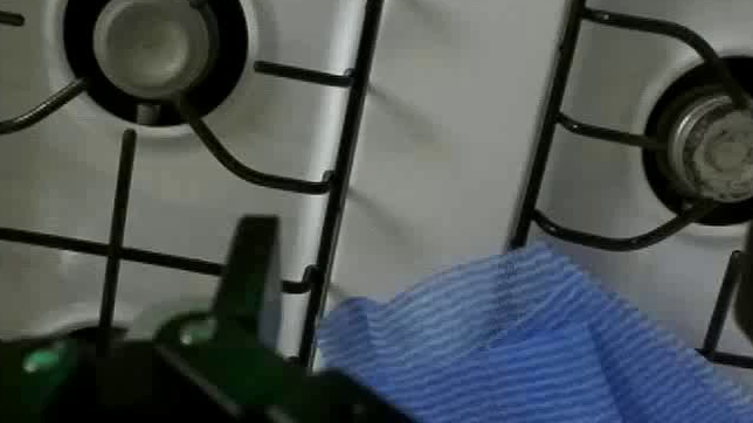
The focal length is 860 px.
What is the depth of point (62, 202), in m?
0.49
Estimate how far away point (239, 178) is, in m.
0.49
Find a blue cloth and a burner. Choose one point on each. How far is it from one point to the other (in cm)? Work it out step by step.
Blue cloth: at (508, 352), depth ≈ 46.7 cm
Burner: at (154, 48), depth ≈ 46.0 cm
Difference in the image plane ≈ 25.2 cm
Depth difference = 46.7 − 46.0 = 0.7 cm
Straight-line distance = √(difference in the image plane² + depth difference²) = √(25.2² + 0.7²) = 25.2 cm
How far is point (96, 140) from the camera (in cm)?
48.4
